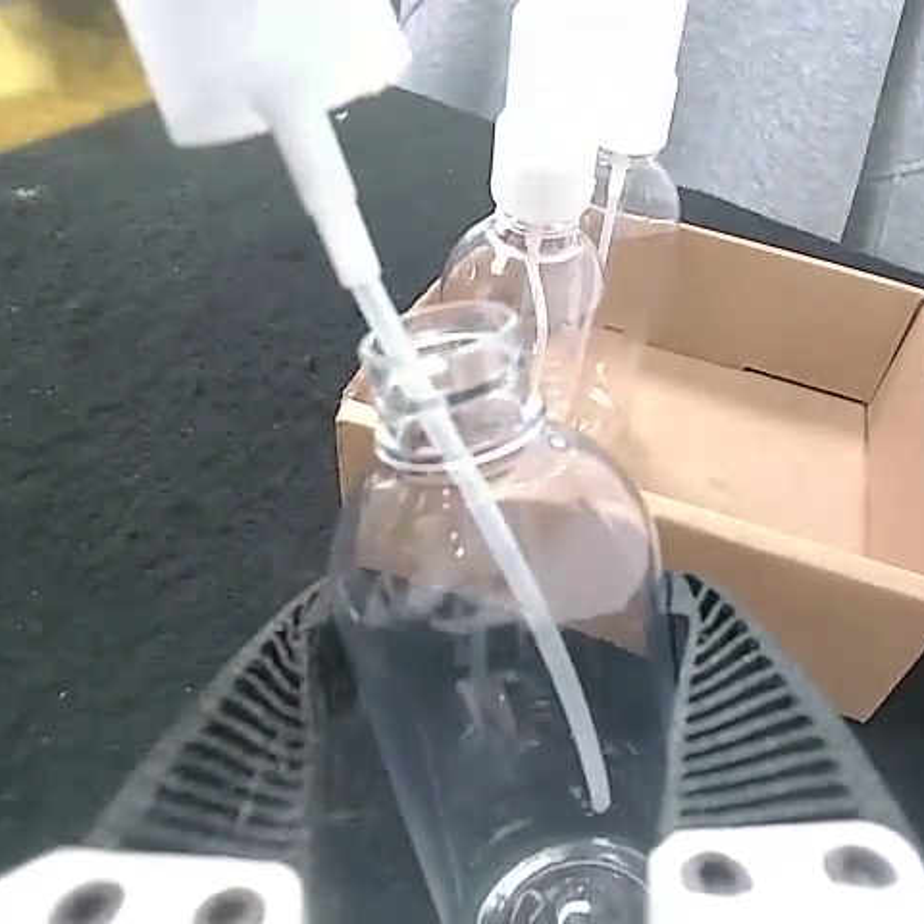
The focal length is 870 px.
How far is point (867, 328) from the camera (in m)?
0.306
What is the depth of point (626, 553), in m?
0.113
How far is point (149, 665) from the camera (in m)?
0.218
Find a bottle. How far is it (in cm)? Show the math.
Pixel: (516, 846)
Opposite edges: (343, 639), (656, 596)
Span in the image = √((656 - 343)² + (639 - 596)²) = 316 px
Real span ≈ 4.2 cm
Depth = focal length · real span / span in the image = 870 · 4.2 / 316 = 11.6 cm
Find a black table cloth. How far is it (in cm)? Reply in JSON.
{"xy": [139, 328], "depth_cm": 31.4}
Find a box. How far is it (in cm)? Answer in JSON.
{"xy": [786, 453], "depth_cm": 30.4}
